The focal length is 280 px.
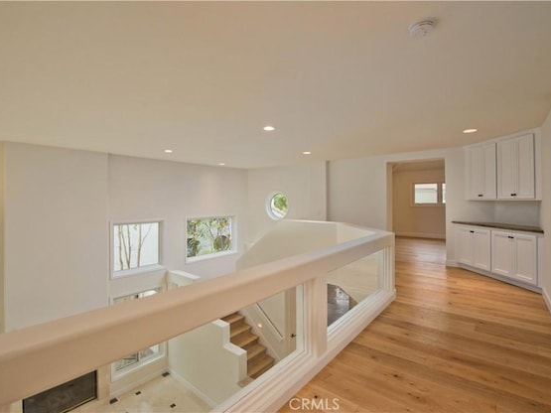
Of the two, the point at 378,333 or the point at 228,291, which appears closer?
the point at 228,291

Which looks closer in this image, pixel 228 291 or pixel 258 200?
pixel 228 291

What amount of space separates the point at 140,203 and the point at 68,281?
203 centimetres

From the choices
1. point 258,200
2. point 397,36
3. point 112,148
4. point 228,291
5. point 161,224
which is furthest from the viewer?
point 258,200

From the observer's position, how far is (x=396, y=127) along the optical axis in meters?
3.76

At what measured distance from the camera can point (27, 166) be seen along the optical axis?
4.33m

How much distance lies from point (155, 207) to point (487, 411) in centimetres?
626

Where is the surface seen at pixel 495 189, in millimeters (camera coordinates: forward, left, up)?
(4666, -3595, 285)

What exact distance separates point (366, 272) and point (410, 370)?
1663 millimetres

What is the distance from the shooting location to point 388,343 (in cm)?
237

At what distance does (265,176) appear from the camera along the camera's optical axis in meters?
8.25

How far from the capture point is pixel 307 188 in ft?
24.3

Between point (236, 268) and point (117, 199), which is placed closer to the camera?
point (117, 199)

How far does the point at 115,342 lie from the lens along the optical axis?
3.03 feet

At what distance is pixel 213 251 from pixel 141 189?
280 cm

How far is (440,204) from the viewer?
28.9ft

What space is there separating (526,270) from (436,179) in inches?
218

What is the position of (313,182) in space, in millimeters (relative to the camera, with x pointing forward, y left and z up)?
(7213, -964, 634)

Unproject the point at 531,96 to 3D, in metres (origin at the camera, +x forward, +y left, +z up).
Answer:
(2.74, -2.44, 1.05)

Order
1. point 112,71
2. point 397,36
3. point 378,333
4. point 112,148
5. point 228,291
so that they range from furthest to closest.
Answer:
point 112,148
point 378,333
point 112,71
point 397,36
point 228,291

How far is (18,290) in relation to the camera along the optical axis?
4.17 metres

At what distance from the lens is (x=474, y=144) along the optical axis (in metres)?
5.01

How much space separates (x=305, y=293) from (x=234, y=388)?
3.17 m
